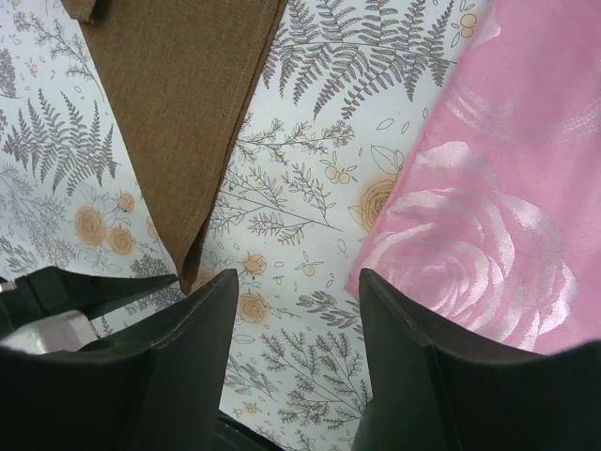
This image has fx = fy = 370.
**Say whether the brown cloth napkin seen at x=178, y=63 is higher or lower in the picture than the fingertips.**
Higher

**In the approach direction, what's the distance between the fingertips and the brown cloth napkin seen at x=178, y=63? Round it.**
8 inches

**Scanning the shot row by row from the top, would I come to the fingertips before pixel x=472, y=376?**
Yes

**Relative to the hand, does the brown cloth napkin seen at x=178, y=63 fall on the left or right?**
Left

